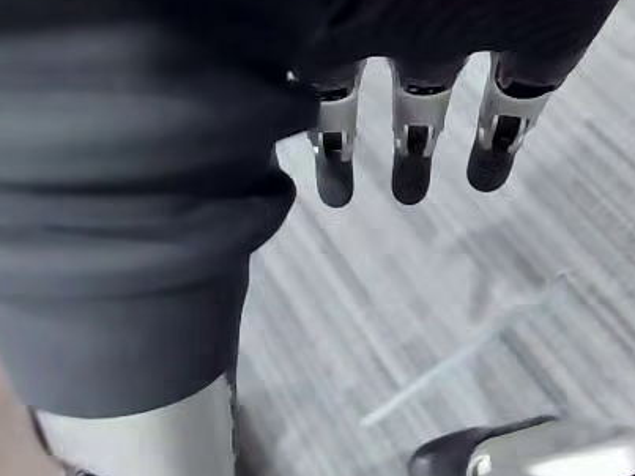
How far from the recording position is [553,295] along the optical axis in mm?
555

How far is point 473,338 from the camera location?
0.57 meters

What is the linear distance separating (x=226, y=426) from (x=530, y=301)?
50.1 cm

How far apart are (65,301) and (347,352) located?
58.0 cm

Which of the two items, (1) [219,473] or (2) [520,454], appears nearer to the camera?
(1) [219,473]

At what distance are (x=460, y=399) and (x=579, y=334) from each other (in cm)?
15.8

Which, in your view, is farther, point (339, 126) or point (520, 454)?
point (520, 454)

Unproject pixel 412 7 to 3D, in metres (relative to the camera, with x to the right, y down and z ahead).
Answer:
(0.013, -0.031, 0.068)

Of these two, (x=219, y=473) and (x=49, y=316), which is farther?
(x=219, y=473)

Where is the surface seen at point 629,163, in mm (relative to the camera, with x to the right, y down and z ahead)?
(393, -94, 586)

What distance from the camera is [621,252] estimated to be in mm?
547

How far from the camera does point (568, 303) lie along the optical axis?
54.5 centimetres

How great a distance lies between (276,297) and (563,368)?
39.3cm

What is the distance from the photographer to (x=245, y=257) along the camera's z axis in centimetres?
8.5

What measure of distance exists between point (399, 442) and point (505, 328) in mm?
191

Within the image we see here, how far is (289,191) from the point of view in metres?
0.08

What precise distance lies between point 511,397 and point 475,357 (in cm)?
6.3

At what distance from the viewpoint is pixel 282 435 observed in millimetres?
613

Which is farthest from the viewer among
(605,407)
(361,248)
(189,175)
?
(361,248)

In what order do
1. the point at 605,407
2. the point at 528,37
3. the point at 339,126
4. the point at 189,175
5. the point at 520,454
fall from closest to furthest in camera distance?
the point at 189,175
the point at 528,37
the point at 339,126
the point at 520,454
the point at 605,407

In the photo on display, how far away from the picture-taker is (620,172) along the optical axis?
23.04 inches

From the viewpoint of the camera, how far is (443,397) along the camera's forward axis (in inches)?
21.86

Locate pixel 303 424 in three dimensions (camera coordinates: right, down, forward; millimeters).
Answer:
(-19, 248, 608)
